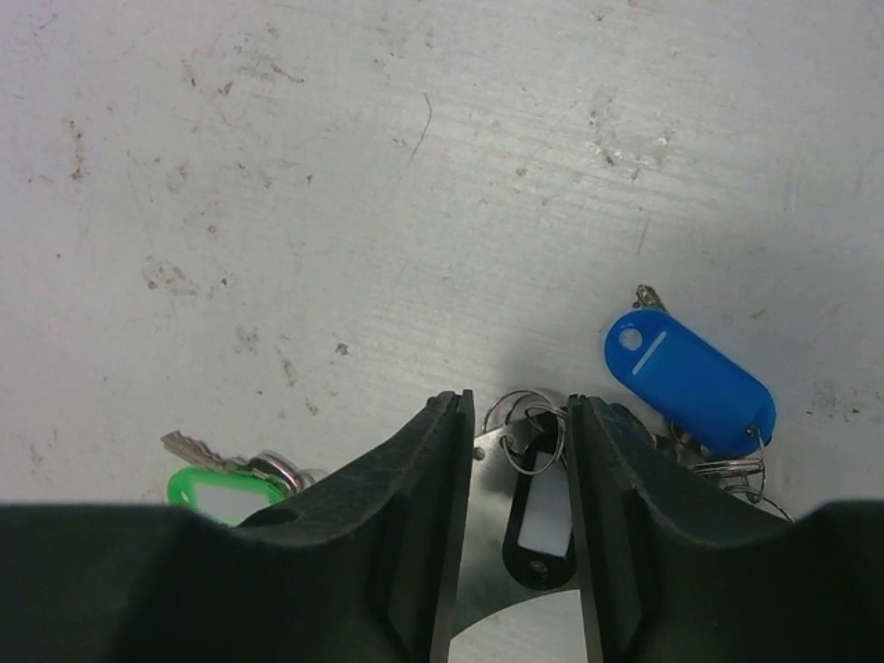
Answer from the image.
how long the blue plastic tag in real life
[cm] Digits only. -> 5.1
what depth is the blue plastic tag at
[cm] Digits only. -> 15.9
How wide does the hand have to open to take the blue plastic tag, in cm? Digits only. -> 2.2
